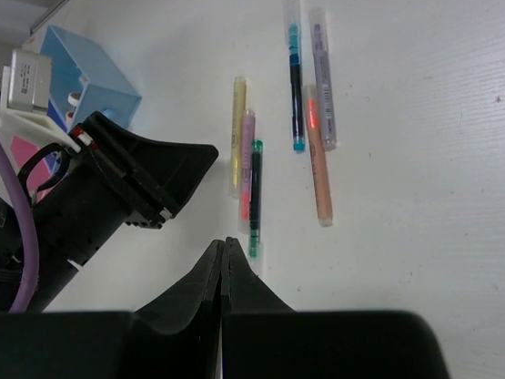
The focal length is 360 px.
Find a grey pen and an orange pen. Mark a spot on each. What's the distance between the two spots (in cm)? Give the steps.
Grey pen: pixel (317, 15), depth ≈ 30.4 cm
Orange pen: pixel (311, 106), depth ≈ 30.3 cm
Gap across the image ≈ 7.8 cm
Depth gap = 30.4 − 30.3 = 0.1 cm
Straight-line distance = √(gap across the image² + depth gap²) = √(7.8² + 0.1²) = 7.8 cm
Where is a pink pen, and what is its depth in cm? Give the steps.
Pixel: (248, 131)
Opposite edges: (242, 231), (249, 109)
Size in the image = √((249 − 242)² + (231 − 109)²) = 122 px
Physical size ≈ 11.9 cm
Distance from the camera = focal length × physical size / size in the image = 360 × 11.9 / 122 = 35.1 cm
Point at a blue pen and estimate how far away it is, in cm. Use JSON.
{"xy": [293, 1], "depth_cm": 32.5}
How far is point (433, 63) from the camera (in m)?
0.250
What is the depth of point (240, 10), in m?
0.365
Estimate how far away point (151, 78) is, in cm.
46.1
